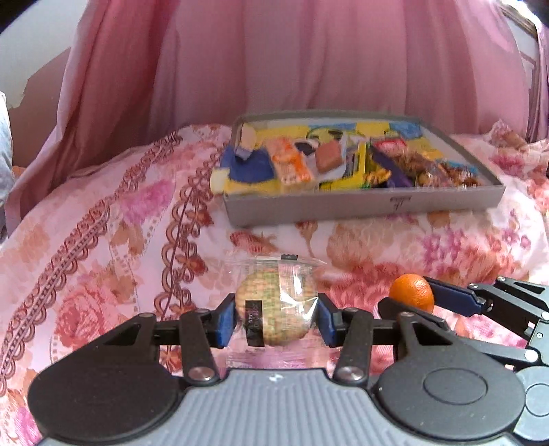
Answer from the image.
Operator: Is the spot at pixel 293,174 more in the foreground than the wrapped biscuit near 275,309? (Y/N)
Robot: N
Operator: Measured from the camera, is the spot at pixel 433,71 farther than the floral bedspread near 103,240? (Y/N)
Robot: Y
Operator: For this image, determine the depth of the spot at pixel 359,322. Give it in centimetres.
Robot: 9 centimetres
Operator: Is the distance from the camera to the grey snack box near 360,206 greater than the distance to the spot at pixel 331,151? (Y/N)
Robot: N
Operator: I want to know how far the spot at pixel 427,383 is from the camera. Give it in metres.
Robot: 0.05 metres
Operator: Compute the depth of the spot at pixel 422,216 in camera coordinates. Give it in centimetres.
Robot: 25 centimetres
